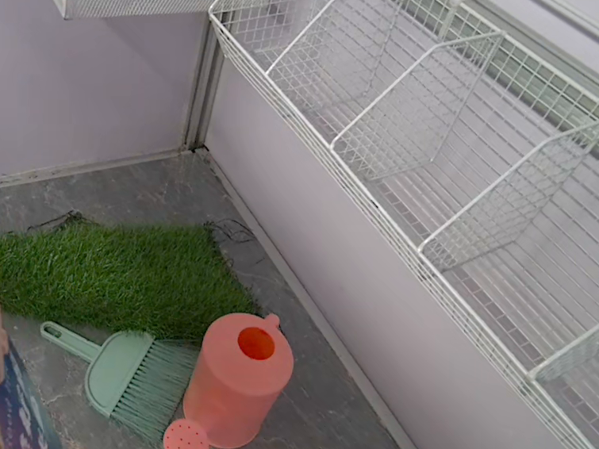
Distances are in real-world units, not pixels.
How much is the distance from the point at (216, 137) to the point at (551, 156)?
about 0.536 meters
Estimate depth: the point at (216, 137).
about 0.924 meters
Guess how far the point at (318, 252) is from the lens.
about 0.768 meters
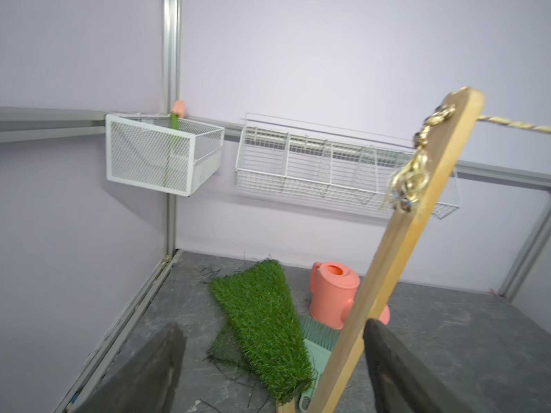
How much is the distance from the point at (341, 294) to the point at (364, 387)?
about 0.158 meters
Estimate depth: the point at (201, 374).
about 0.412 meters
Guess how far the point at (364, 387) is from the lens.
about 0.449 meters
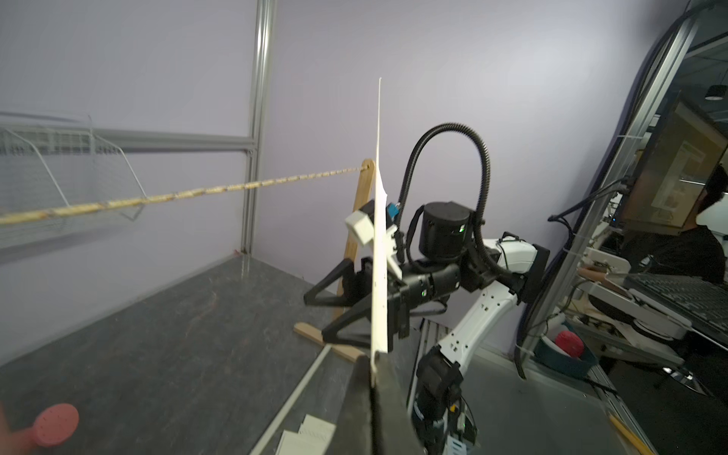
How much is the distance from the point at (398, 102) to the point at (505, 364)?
about 0.781 meters
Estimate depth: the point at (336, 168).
about 0.819 meters
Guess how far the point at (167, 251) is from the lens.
about 0.716 meters
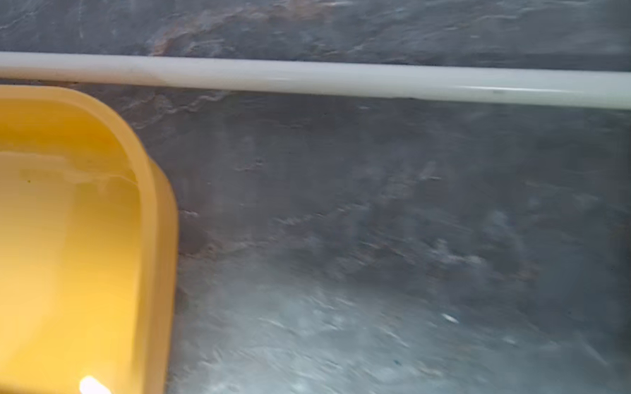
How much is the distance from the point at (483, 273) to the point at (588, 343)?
about 0.043 meters
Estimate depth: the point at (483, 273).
about 0.222 meters
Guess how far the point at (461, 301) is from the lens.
about 0.221 meters
